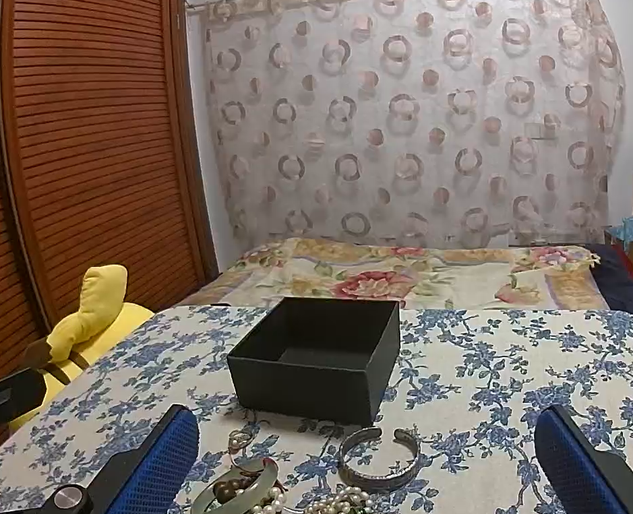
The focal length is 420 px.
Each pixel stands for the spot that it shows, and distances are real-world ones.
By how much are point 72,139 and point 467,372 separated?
1072 mm

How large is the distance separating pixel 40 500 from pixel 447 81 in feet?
7.282

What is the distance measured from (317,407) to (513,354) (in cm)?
20.8

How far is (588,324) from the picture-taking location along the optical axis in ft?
1.326

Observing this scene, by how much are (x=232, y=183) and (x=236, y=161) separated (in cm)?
14.0

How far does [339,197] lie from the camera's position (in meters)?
2.300

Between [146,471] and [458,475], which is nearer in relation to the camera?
[146,471]

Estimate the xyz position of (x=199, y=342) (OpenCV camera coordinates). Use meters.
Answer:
(-0.151, 0.106, 0.507)

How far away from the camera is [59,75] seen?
86.3 cm

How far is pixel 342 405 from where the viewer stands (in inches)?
12.62

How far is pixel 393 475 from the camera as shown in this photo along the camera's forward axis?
0.252 metres

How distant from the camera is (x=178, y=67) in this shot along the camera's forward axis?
4.522 ft

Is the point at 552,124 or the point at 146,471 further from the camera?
the point at 552,124

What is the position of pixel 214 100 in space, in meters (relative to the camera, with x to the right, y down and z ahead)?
(-0.620, -0.936, 2.308)

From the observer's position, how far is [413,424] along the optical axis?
1.026 ft

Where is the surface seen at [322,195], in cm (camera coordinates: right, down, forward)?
(3.1, -34.8, 232.1)

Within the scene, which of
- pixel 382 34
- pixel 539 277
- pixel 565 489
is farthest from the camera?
pixel 382 34

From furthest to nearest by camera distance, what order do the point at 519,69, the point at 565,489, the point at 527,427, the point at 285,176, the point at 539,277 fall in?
the point at 285,176 → the point at 519,69 → the point at 539,277 → the point at 527,427 → the point at 565,489

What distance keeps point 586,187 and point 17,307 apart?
2.424 meters

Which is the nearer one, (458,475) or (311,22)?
(458,475)

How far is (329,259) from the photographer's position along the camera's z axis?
5.129 feet

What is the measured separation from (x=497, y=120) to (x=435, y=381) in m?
1.949

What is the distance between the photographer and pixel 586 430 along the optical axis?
257mm
